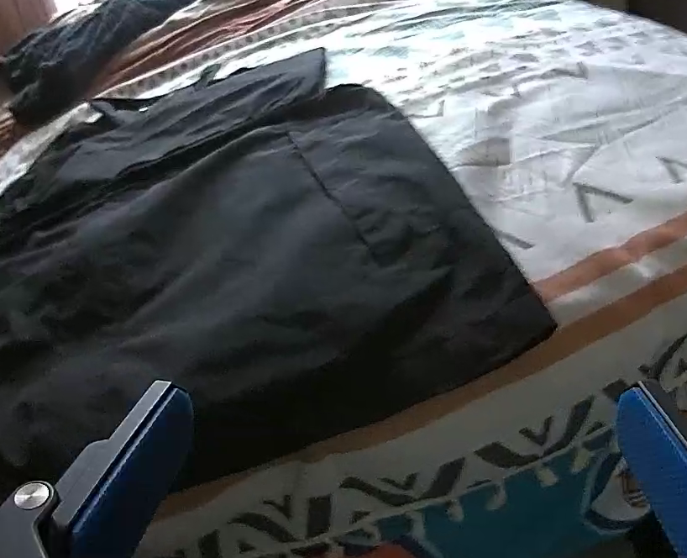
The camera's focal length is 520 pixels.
In this picture, how far from the camera is the spot at pixel (621,336)? Tell me briefly.
Around 26.0 cm.
If you measured from the camera, would the spot at pixel (237,494) or the spot at pixel (577,145) be closer? Tell me briefly.
the spot at pixel (237,494)
Determine whether the spot at pixel (117,183) is positioned at a distance of less than 20 cm from the camera.
no
What's the depth of the spot at pixel (331,218) in this frame? Tell me briefly.
34.9 cm from the camera.
